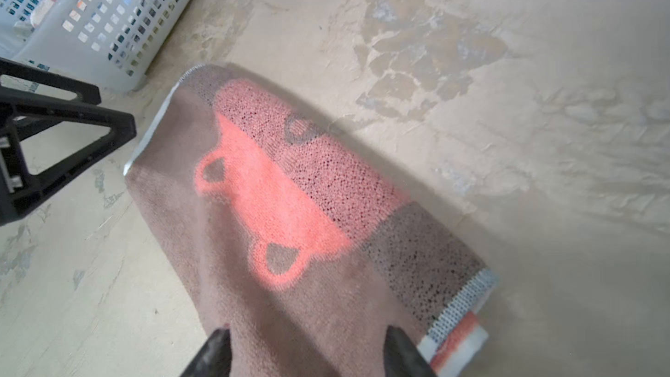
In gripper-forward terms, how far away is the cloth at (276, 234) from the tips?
8.9 cm

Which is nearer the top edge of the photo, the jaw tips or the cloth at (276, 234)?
the cloth at (276, 234)

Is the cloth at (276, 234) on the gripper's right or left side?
left

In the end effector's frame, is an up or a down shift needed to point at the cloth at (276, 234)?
down

